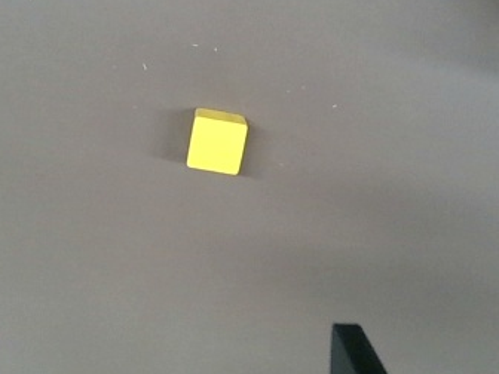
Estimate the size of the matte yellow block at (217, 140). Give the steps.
Real span ≈ 5.9 cm
Opposite edges: (212, 171), (223, 111)
Span in the image = √((223 − 212)² + (171 − 111)²) = 61 px
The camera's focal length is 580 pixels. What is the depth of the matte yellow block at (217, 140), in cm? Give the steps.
Distance from the camera = focal length × real span / span in the image = 580 × 5.9 / 61 = 56.1 cm
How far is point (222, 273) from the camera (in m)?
0.620
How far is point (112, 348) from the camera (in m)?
0.642
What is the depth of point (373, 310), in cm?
62.6
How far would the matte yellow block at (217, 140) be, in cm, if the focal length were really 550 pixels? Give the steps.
Distance from the camera = focal length × real span / span in the image = 550 × 5.9 / 61 = 53.2 cm
